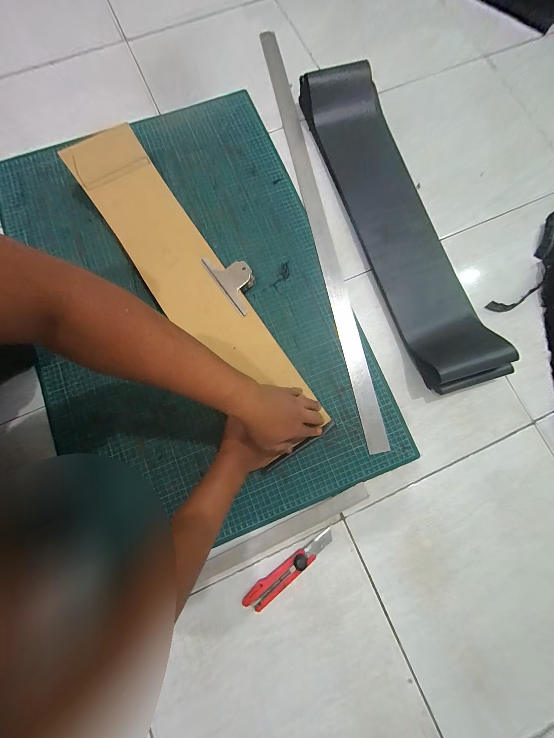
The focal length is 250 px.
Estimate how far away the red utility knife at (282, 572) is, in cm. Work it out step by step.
Edge pixels: (245, 607), (330, 528)
Actual span parallel to the image plane ≈ 19.0 cm
Span in pixels = √((330 - 245)² + (607 - 528)²) = 116 px
Depth = focal length × actual span / span in pixels = 250 × 19.0 / 116 = 40.9 cm
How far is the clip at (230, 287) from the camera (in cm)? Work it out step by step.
Edge pixels: (202, 258), (246, 315)
Actual span parallel to the image plane ≈ 14.3 cm
Span in pixels = √((246 - 202)² + (315 - 258)²) = 72 px
Depth = focal length × actual span / span in pixels = 250 × 14.3 / 72 = 49.7 cm
